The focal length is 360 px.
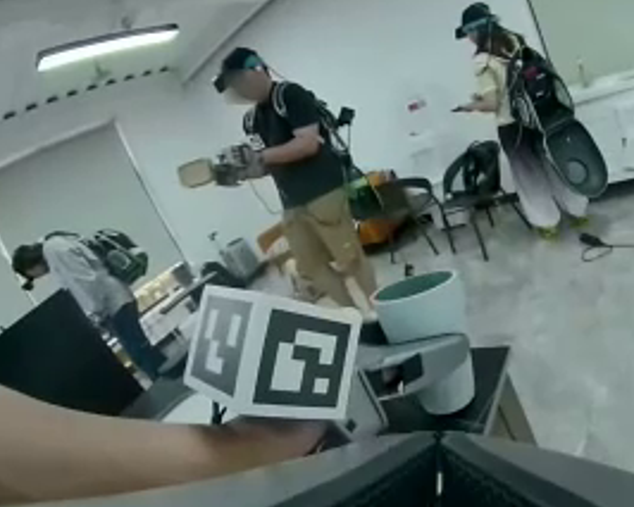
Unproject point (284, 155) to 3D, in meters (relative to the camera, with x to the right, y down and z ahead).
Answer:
(-0.146, -0.410, 1.560)

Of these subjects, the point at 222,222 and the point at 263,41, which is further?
the point at 222,222

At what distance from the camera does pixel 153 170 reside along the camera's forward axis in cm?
437.1

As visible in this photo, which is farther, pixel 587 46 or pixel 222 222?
pixel 222 222

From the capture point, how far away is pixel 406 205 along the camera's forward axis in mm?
2618

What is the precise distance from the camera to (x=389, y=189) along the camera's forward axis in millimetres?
2617

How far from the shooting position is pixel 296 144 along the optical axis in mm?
1562

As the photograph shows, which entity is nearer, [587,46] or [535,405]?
[535,405]

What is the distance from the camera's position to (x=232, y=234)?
15.678ft

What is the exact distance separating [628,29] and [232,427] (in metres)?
3.091

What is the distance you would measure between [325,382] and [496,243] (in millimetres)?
2336

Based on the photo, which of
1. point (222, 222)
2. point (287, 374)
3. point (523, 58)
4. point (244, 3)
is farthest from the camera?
point (222, 222)

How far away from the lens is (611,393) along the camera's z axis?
834 millimetres

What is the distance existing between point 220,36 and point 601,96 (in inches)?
146.24

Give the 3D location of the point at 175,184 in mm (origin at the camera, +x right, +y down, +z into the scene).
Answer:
(-1728, -809, 4503)

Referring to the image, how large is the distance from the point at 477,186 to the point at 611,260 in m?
1.038

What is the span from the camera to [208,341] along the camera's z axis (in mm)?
225

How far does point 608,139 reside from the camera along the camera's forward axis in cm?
166.9

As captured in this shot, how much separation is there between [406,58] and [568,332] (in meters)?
2.586

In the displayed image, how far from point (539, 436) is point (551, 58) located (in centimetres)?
264.2

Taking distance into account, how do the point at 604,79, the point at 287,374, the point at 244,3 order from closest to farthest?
the point at 287,374 < the point at 604,79 < the point at 244,3

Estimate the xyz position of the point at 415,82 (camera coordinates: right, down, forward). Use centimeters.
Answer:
(76.6, -148.0, 283.6)

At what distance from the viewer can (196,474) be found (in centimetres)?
22.2
